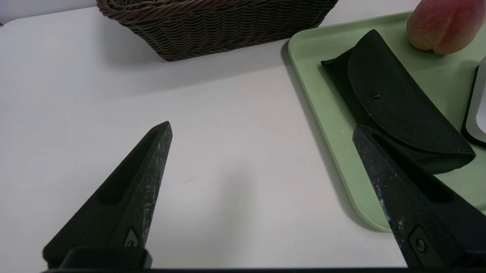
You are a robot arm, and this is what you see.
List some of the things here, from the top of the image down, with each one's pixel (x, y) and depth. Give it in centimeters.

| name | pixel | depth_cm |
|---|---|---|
| red peach | [444, 27] | 27.5 |
| brown wicker basket | [177, 30] | 27.5 |
| green tray | [447, 80] | 29.6 |
| white and black object | [474, 129] | 24.1 |

